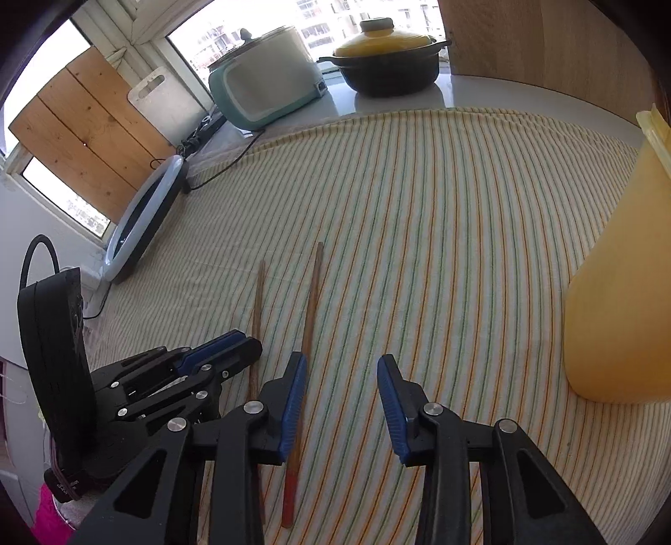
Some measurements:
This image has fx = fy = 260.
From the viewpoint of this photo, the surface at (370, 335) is 16.5 centimeters away.
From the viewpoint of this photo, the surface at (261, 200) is 26.0 centimeters away.
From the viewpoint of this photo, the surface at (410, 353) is 15.3 centimeters away.
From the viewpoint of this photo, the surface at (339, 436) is 14.5 centimeters away.
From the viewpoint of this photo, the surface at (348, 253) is 19.6 centimeters away.
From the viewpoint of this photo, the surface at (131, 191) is 40.2 centimeters away.
